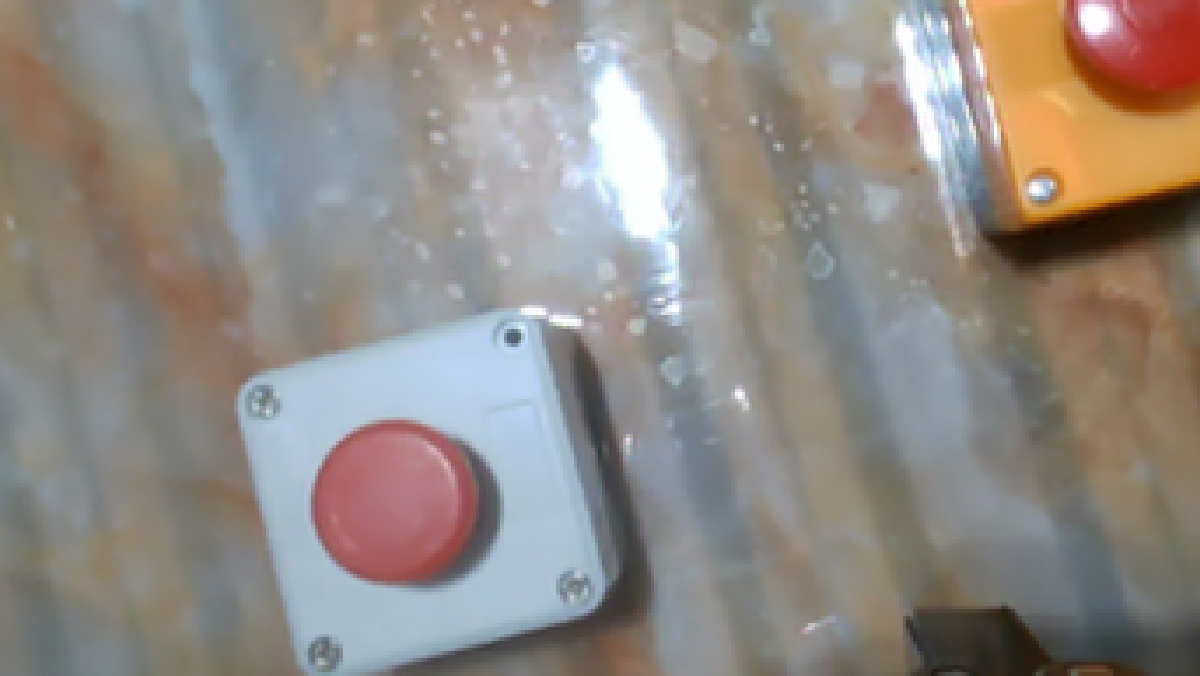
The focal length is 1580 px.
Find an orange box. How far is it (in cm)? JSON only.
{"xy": [1110, 43], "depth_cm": 34.1}
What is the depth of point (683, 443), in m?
0.423
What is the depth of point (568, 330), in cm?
42.1
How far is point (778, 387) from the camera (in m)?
0.423
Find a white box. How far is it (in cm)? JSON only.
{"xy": [481, 380], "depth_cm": 35.6}
